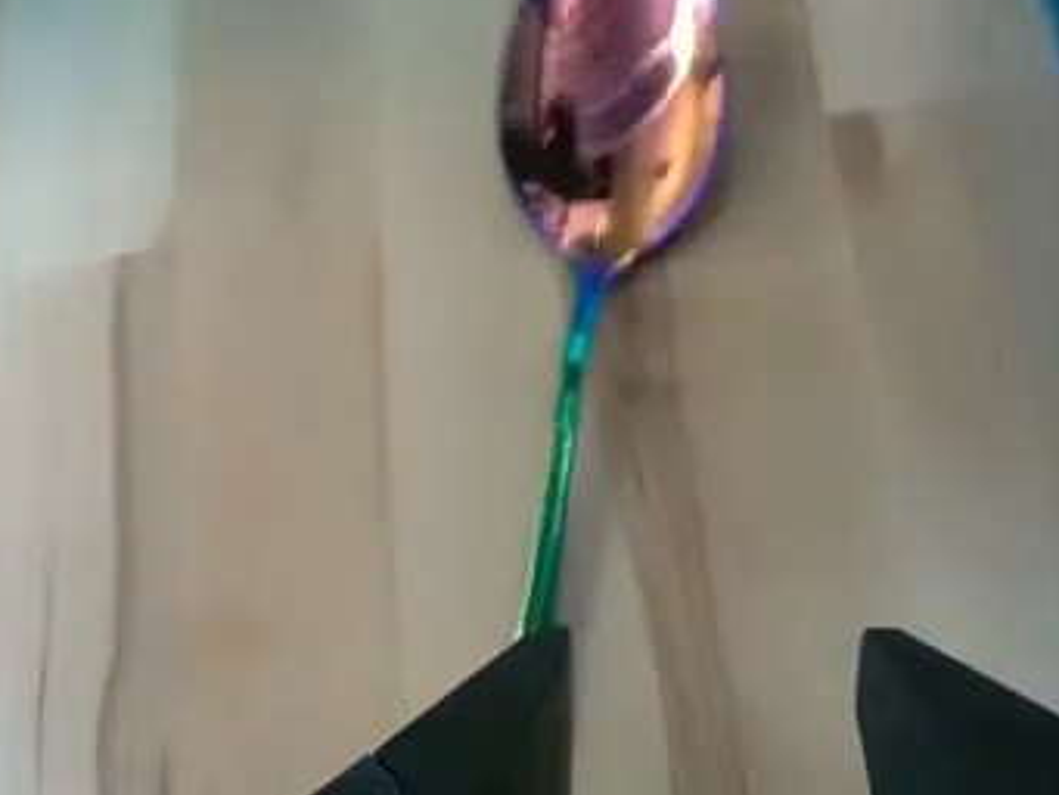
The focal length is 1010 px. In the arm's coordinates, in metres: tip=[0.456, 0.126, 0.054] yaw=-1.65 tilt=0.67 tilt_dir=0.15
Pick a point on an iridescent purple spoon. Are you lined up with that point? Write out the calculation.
Iridescent purple spoon: pixel (616, 116)
Where the gripper would land if lowered straight down: (754, 713)
Gap right in the picture ≈ -0.018 m
Gap up in the picture ≈ 0.099 m
Picture right, in the arm's axes = (cos(yaw), sin(yaw)) = (cos(-1.65), sin(-1.65)) = (-0.079, -0.997)
Picture up, in the arm's axes = (-sin(yaw), cos(yaw)) = (0.997, -0.079)
Move = gap right · picture right + gap up · picture up = -0.018 · (-0.079, -0.997) + 0.099 · (0.997, -0.079) = (0.100, 0.010) m
New position = tip + move = (0.456, 0.126) + (0.100, 0.010) = (0.556, 0.136) m
Distance to move = √(0.100² + 0.010²) = 0.100 m
Lined up (within 0.02 m)? 0.100 ≥ 0.02, so no
